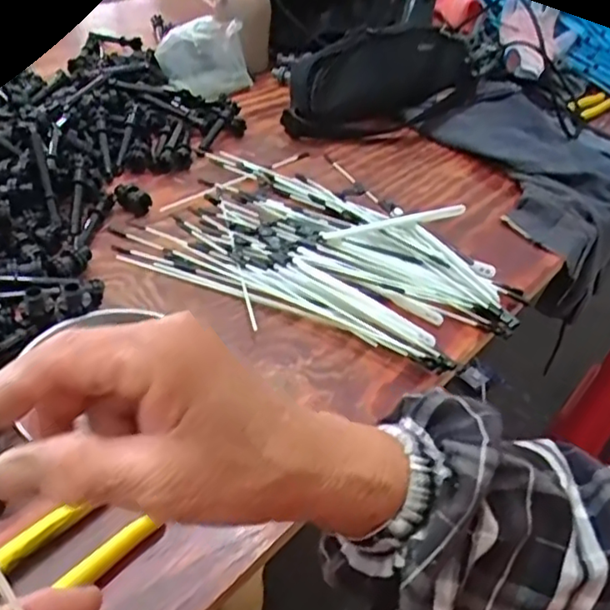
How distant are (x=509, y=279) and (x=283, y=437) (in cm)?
41.9

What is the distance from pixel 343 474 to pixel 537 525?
88mm

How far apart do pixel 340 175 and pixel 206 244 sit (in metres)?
0.193

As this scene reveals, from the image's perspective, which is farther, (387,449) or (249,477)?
(387,449)

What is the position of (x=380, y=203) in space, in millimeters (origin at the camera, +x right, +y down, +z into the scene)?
(76, -102, 632)

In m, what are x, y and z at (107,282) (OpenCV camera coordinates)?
(-0.166, -0.019, 0.532)

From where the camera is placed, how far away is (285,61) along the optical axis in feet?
3.028

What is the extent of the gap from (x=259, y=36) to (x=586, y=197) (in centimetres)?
49.6

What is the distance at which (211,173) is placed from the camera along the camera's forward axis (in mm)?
675

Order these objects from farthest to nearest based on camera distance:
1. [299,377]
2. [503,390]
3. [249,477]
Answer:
[503,390]
[299,377]
[249,477]

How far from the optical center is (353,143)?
778 mm

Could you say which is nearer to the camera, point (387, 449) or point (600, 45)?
point (387, 449)

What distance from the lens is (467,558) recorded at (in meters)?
0.247

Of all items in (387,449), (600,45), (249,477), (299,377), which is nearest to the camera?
(249,477)

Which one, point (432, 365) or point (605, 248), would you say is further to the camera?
point (605, 248)

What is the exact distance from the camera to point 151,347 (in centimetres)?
21.7

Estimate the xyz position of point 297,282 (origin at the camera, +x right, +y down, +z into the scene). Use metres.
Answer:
(-0.006, -0.019, 0.531)

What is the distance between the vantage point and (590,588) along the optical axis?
252mm

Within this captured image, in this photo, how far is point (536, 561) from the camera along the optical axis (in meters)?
0.261

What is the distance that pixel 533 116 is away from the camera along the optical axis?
0.836 metres

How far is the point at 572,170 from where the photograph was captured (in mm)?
730

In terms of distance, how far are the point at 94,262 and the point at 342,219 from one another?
0.775 feet

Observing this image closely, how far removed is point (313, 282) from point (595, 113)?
0.664 m
